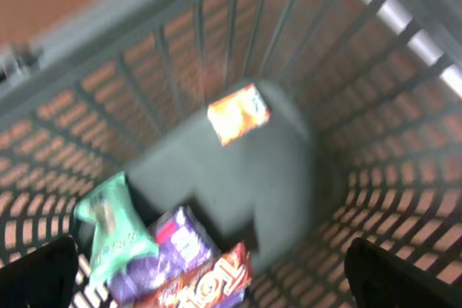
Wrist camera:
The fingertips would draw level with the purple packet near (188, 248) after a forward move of eighteen centimetres.
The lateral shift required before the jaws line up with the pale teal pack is ten centimetres to the left.
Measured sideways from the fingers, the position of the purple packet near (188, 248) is three centimetres to the left.
